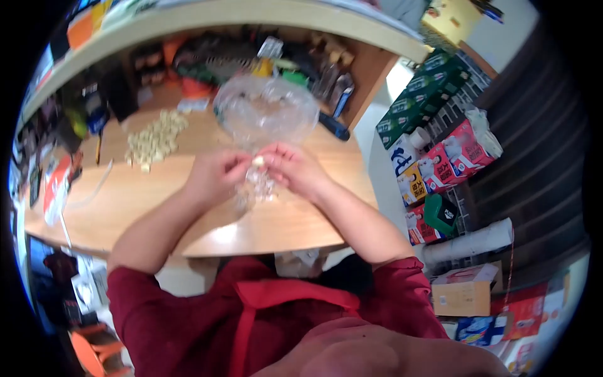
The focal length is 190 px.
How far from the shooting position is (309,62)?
40.8 centimetres

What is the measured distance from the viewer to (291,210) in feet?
1.163

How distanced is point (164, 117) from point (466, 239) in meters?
1.581

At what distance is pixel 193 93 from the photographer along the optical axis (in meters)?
0.393

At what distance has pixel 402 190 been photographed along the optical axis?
4.588 feet

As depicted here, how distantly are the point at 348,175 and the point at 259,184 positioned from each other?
191 millimetres

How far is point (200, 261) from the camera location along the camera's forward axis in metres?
0.858

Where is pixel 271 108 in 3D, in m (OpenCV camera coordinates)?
(-0.077, -0.205, 0.435)

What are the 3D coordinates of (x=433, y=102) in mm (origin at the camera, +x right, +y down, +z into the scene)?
(978, -677, 1090)

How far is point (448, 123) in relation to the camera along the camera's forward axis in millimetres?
1090

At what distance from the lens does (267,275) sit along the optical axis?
48.4 centimetres

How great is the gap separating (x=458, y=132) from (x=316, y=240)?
1164 mm

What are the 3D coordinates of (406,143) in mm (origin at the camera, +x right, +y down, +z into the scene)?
(816, -389, 1334)

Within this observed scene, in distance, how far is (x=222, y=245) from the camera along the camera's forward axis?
298 millimetres

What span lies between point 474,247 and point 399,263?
1103 mm

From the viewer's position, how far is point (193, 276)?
2.694 feet

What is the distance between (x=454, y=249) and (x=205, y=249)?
4.556 ft

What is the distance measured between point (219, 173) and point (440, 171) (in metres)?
1.292
